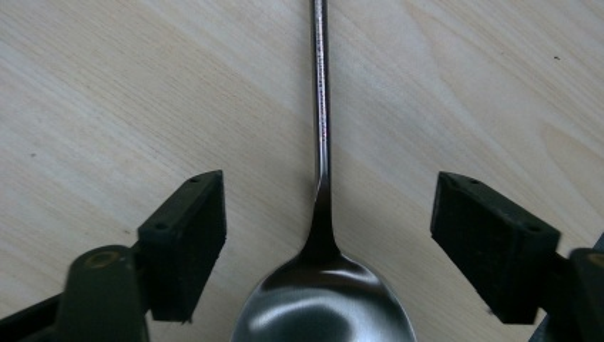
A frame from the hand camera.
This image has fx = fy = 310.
Q: Estimate the real-world distance between the spoon @ column 324, row 214 and the spot at column 191, row 211.
A: around 5.7 cm
Q: In this picture, how far from the camera is the spot at column 143, row 110?
A: around 13.4 cm
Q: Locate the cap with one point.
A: no cap visible
